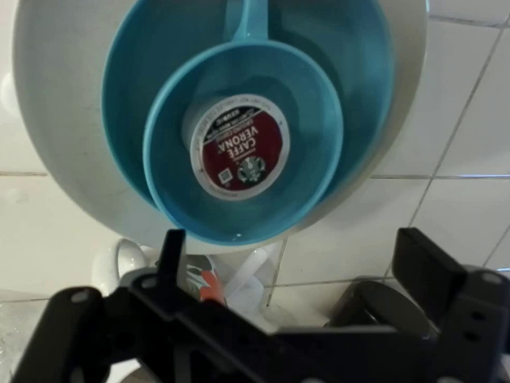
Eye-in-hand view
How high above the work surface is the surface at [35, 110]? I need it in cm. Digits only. 2.7
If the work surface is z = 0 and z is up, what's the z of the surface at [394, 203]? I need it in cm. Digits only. 0.0
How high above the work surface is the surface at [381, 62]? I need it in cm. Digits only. 5.0
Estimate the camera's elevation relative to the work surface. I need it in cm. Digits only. 22.1
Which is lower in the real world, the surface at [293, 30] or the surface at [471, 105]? surface at [471, 105]
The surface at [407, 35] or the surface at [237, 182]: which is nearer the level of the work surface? surface at [407, 35]
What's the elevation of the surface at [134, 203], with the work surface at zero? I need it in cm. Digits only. 2.2
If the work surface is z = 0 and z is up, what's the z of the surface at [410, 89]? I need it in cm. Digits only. 3.0
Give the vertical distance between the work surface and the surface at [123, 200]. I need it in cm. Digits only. 2.2
